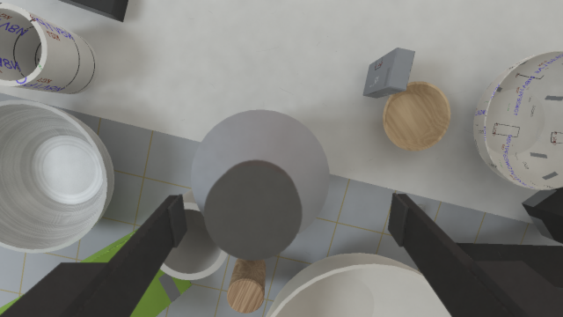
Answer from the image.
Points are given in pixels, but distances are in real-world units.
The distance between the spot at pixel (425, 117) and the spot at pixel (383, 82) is 7.4 cm.
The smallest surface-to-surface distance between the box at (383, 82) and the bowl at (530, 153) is 7.3 cm.
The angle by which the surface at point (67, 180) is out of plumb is 90°.
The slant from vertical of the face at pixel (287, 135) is 33°.
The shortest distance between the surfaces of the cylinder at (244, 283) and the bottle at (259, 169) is 6.3 cm.
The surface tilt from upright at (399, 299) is 47°.
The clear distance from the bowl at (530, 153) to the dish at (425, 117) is 1.8 cm.
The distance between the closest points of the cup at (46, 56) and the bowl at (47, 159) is 0.8 cm.
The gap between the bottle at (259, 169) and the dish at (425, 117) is 7.1 cm.
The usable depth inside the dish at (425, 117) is 1.3 cm.
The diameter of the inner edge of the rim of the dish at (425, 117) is 5.6 cm.
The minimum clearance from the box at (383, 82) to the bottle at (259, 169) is 6.9 cm.
